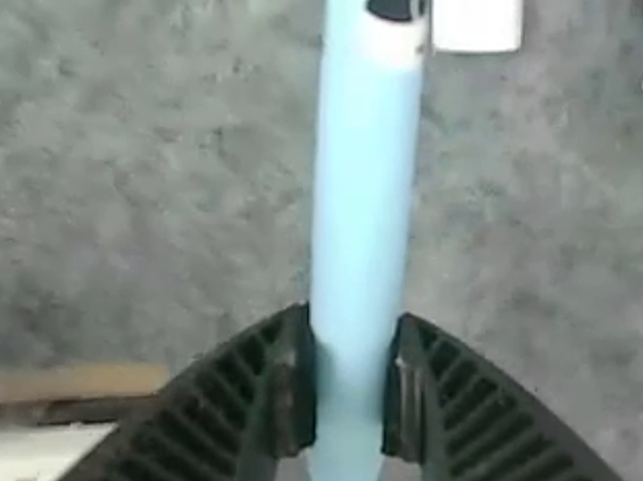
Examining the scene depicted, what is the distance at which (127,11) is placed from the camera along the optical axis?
20.9cm

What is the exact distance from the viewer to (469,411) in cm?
11.3

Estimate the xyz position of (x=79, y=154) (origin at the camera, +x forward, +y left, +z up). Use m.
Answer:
(0.217, 0.054, 0.020)

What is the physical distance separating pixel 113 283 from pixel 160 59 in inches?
2.10

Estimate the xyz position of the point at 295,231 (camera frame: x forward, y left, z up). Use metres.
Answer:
(0.223, 0.006, 0.002)

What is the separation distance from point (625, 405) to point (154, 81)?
0.465 ft

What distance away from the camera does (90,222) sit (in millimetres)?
221

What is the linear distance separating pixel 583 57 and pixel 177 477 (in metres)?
0.154

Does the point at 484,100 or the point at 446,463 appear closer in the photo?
the point at 446,463

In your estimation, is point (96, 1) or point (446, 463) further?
point (96, 1)

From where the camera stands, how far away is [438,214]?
223 millimetres

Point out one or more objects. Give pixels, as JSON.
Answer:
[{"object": "light blue pen", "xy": [384, 69]}]

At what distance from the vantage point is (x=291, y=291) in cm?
22.7

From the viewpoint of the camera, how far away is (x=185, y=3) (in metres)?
0.209

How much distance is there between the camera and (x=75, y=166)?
218 mm

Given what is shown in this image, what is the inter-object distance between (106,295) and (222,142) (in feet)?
0.148

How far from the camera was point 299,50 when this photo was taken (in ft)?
0.697

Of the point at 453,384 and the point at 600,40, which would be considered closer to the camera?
the point at 453,384
